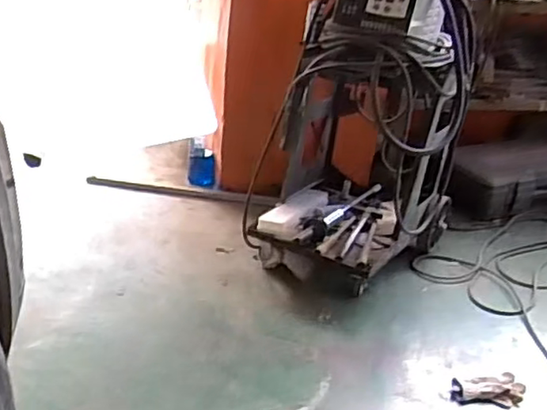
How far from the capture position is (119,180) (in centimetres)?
239.5

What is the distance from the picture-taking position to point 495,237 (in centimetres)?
224.5

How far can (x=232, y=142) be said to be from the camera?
224.0 centimetres

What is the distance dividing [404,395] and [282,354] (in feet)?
0.993

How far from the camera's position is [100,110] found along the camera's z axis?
272.7 centimetres

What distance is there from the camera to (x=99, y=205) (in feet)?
7.190

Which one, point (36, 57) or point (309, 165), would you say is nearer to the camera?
point (309, 165)

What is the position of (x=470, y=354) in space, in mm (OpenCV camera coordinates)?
(508, 390, 1645)

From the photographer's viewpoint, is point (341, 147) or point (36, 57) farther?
point (36, 57)

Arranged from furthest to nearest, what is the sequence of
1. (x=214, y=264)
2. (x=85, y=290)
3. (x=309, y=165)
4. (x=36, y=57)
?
(x=36, y=57)
(x=309, y=165)
(x=214, y=264)
(x=85, y=290)

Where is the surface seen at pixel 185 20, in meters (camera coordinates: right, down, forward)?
(-0.383, -0.796, 2.755)

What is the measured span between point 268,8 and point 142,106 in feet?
3.187

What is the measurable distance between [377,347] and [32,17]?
1.944m

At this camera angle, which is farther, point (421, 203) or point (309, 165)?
point (309, 165)

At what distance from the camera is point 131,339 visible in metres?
1.488

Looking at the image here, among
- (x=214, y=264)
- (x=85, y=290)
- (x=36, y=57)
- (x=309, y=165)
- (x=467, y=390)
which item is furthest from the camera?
(x=36, y=57)

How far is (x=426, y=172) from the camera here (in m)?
1.862

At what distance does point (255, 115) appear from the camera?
7.003 feet

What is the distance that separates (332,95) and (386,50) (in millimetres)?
542

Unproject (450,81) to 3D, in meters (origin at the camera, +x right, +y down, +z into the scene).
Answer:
(0.469, -0.325, 1.730)

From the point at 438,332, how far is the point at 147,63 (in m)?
1.741

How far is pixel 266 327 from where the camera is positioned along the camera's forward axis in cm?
161.3

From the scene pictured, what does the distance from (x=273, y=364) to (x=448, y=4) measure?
40.02 inches
